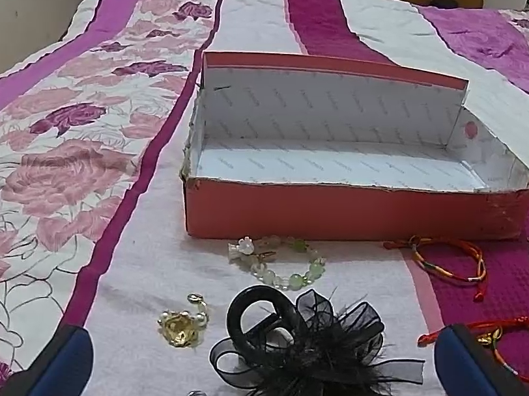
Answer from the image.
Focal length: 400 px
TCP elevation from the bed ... 67 mm
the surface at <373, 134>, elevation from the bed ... 0 mm
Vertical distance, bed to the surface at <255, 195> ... 35 mm
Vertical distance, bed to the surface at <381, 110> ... 32 mm
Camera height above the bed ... 173 mm
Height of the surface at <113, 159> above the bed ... 0 mm
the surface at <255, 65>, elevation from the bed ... 72 mm
